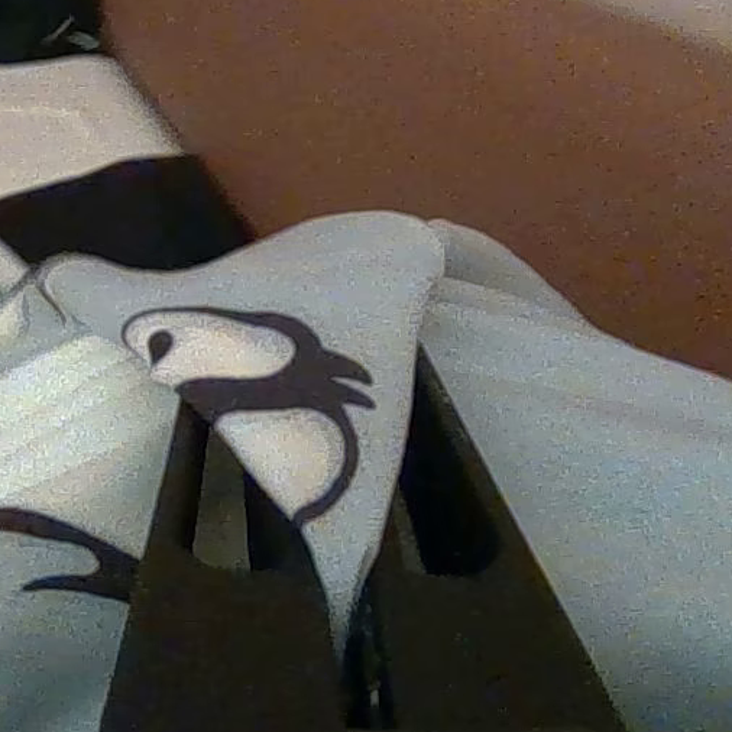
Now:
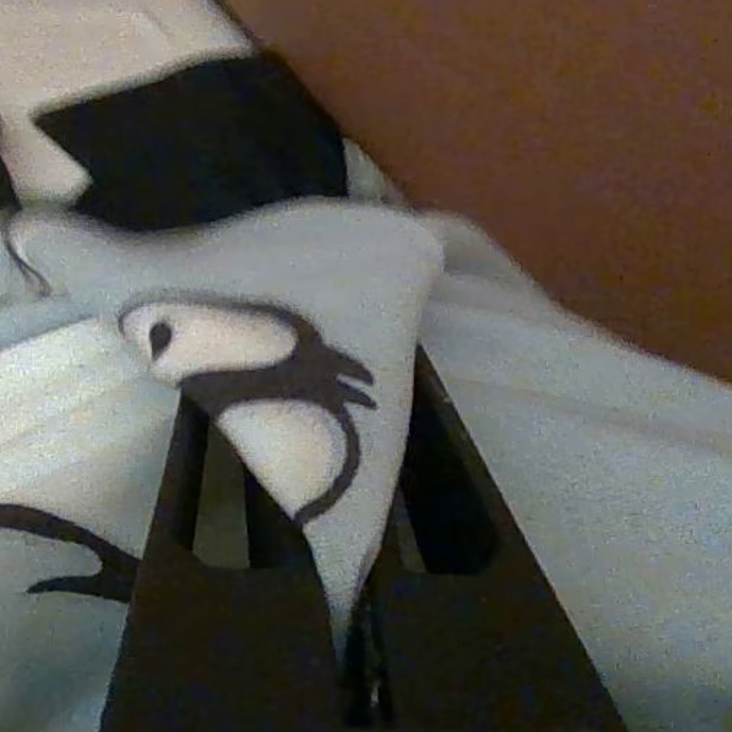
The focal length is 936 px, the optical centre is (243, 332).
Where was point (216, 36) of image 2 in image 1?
[142, 135]
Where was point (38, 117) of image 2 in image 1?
out of view
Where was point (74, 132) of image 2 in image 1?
[12, 225]
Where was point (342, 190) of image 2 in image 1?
hidden
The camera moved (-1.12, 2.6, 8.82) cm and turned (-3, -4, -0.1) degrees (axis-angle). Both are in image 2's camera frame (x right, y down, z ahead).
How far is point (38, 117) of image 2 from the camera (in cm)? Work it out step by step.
Same point in image 1: out of view, so can't triangulate
Estimated depth: about 83.6 cm
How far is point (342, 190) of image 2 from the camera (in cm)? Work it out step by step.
Same point in image 1: hidden, so can't triangulate
Estimated depth: about 74.3 cm
